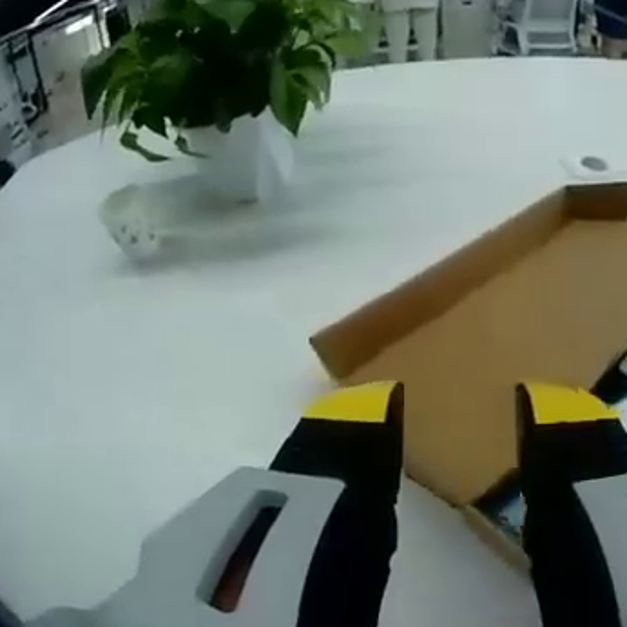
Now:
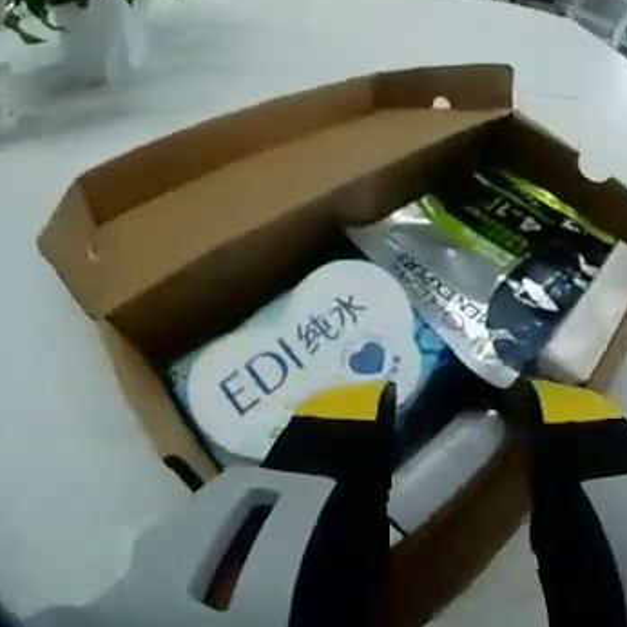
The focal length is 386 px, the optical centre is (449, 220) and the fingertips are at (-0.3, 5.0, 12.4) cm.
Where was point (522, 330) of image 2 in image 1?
out of view
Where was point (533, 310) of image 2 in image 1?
out of view
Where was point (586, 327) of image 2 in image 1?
out of view
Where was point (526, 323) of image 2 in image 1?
out of view
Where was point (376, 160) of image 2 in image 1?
[614, 293]
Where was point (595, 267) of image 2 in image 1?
out of view
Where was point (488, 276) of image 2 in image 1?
out of view
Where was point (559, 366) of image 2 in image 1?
out of view
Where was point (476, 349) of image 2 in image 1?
out of view
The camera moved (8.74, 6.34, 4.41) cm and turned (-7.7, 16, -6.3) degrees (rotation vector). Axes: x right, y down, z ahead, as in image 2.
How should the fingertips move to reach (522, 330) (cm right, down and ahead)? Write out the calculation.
Match in image 1: out of view, so can't triangulate
Estimated depth ≈ 18.5 cm
Right of the camera ≈ 3.7 cm
Down from the camera ≈ 5.5 cm
From the fingertips = (right, down, depth) - fingertips = (3.7, 5.5, 18.5) - (-0.3, 5.0, 12.4) = (4.0, 0.5, 6.1) cm
If I closed now, would that point be between the fingertips? no
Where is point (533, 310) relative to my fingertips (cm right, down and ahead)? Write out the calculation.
Match in image 1: out of view, so can't triangulate
Estimated depth ≈ 19.6 cm
Right of the camera ≈ 4.4 cm
Down from the camera ≈ 4.7 cm
From the fingertips = (right, down, depth) - fingertips = (4.4, 4.7, 19.6) - (-0.3, 5.0, 12.4) = (4.7, -0.3, 7.2) cm
If I closed now, would that point be between the fingertips? no
